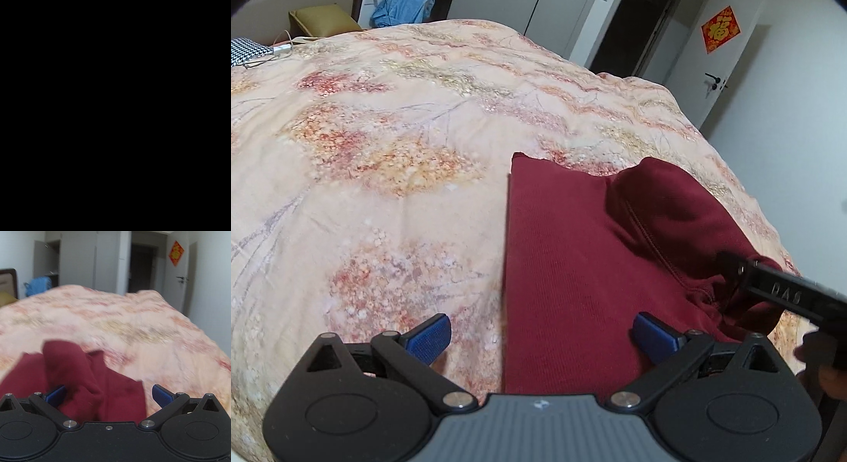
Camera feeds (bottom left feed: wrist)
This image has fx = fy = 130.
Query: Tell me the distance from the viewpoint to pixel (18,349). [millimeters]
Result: 341
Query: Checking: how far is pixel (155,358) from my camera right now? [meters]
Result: 0.349
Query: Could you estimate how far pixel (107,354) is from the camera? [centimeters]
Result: 35.4
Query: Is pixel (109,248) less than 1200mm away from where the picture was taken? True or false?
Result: False
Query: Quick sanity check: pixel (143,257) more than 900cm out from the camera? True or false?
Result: False
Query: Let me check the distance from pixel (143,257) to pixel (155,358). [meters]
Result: 4.363
